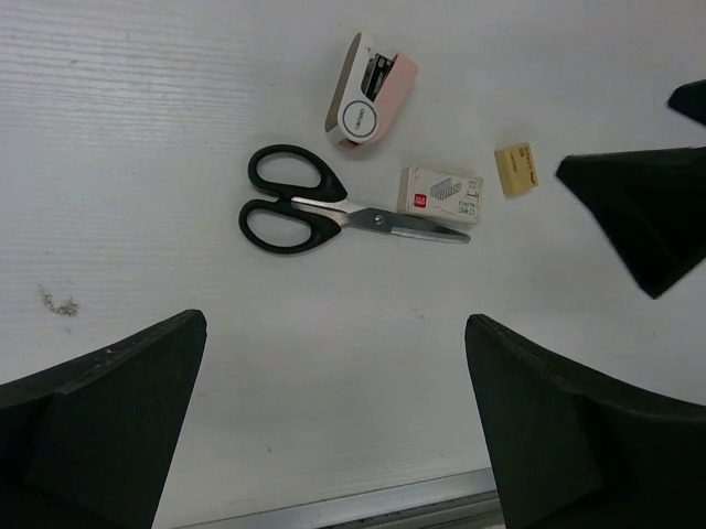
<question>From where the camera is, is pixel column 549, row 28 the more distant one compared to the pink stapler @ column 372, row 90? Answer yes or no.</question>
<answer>yes</answer>
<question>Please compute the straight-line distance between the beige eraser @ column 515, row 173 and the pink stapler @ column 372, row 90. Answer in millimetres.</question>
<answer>117 millimetres or so.</answer>
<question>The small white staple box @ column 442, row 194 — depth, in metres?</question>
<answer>Depth: 0.277 metres.</answer>
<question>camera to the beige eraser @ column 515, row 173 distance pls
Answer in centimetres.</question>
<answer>29.7 centimetres from the camera.</answer>
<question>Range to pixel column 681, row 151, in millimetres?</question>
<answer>It's 166 millimetres away.</answer>
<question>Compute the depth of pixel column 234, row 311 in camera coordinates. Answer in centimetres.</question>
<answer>Depth: 25.8 centimetres.</answer>
